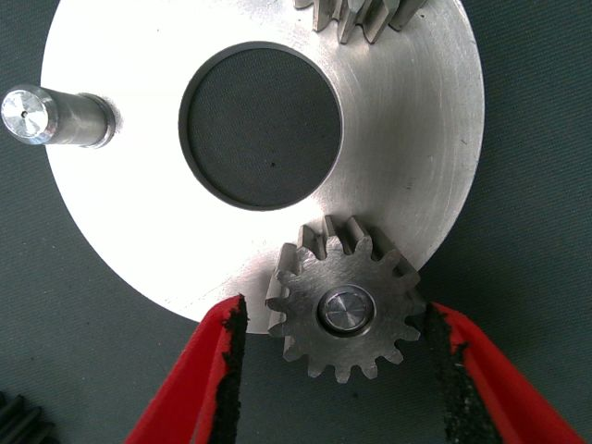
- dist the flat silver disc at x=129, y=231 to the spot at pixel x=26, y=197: 0.040 m
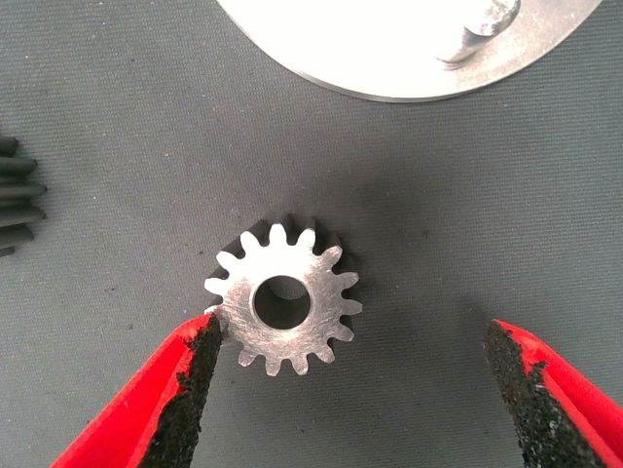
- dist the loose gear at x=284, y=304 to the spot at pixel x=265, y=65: 0.071 m
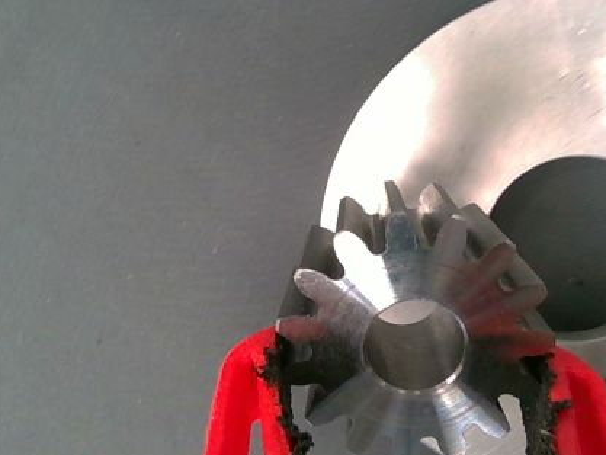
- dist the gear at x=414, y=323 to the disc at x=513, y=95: 0.076 m
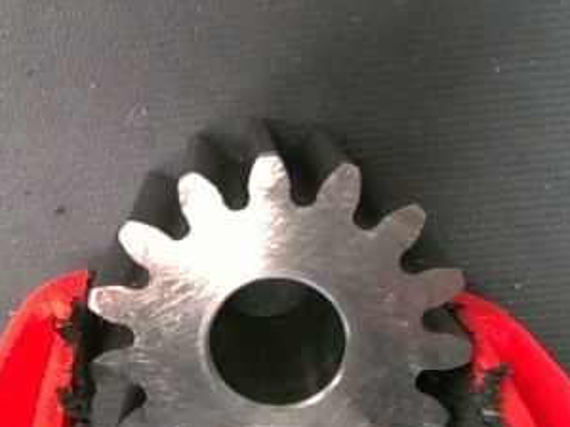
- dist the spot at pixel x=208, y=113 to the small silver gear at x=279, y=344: 0.031 m
